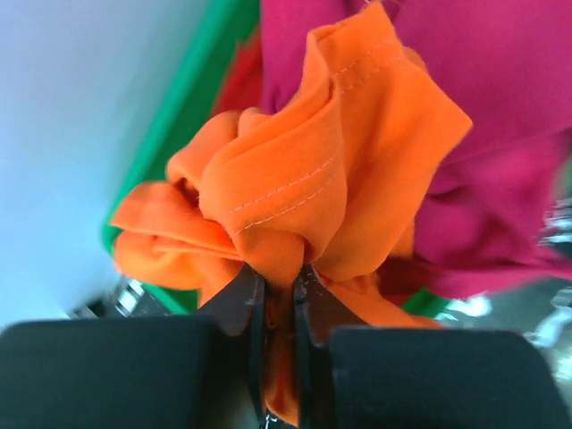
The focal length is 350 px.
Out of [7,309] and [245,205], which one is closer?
[245,205]

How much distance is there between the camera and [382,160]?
0.140 meters

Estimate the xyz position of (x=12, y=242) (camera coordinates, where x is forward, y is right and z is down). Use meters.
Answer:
(0.266, -0.212, 0.019)

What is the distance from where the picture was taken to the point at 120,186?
1.020 feet

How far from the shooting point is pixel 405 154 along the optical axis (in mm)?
138

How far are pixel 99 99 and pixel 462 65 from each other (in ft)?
0.757

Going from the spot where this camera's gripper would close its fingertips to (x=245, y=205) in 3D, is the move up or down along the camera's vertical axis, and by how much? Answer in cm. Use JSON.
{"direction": "up", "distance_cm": 2.3}

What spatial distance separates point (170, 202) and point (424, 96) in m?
0.113

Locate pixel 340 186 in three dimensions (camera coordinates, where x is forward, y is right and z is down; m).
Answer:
(0.119, 0.018, -0.011)

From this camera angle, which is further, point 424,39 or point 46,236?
point 46,236

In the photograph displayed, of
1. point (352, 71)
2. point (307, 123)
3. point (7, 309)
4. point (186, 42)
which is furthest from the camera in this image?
point (7, 309)

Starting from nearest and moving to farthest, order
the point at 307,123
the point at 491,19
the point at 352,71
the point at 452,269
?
the point at 307,123 → the point at 352,71 → the point at 491,19 → the point at 452,269

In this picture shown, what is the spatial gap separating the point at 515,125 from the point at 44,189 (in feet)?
0.996

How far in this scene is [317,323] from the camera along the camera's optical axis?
0.249 ft

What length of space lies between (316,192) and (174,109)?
0.187 metres

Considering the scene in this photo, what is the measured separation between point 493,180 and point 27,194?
0.302 meters

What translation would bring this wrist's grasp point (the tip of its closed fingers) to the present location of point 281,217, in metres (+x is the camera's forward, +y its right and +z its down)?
(-0.037, 0.000, -0.019)

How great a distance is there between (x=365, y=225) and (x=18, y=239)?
272mm

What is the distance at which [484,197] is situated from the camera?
18.7 cm

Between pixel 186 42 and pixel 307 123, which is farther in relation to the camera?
pixel 186 42

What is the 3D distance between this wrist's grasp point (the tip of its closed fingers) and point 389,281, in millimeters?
105

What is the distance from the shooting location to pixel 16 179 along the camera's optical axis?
0.231 m

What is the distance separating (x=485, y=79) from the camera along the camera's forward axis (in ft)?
0.574

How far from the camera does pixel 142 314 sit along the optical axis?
1.264 feet

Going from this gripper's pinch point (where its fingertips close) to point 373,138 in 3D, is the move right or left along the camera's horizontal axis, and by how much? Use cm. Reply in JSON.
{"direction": "right", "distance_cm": 3.6}

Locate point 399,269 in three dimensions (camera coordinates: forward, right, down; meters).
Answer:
(0.221, 0.071, 0.033)

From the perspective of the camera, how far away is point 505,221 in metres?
0.186
